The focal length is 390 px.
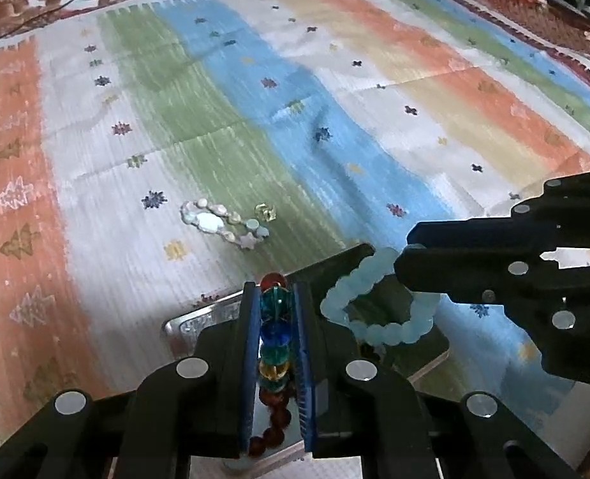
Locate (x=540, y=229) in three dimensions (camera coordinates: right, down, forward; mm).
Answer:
(93, -1, 128)

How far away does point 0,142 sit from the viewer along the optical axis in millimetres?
354

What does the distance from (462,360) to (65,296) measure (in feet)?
1.019

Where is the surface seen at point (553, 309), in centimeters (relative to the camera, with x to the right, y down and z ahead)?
(7.6, 2.2, 9.6)

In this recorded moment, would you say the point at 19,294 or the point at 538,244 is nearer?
the point at 538,244

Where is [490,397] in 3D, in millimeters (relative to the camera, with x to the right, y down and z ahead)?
(42, 34, 71)

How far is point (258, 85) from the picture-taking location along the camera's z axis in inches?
18.22

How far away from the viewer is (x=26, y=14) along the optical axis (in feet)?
1.791

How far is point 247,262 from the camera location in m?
0.316

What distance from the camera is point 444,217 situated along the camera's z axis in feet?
1.179

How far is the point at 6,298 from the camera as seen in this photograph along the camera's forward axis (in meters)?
0.255

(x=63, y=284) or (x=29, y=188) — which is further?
(x=29, y=188)

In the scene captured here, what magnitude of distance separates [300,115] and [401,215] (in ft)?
0.560

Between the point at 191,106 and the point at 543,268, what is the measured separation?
411mm

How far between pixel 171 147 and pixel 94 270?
0.160 metres

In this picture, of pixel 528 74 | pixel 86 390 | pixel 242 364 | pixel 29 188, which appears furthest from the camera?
pixel 528 74

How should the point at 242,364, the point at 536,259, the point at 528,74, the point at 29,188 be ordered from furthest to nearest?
the point at 528,74, the point at 29,188, the point at 536,259, the point at 242,364

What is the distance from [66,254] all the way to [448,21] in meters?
0.833

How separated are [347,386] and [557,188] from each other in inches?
5.17

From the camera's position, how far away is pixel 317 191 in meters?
0.369

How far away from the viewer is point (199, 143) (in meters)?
0.393

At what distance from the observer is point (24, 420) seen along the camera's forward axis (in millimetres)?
200
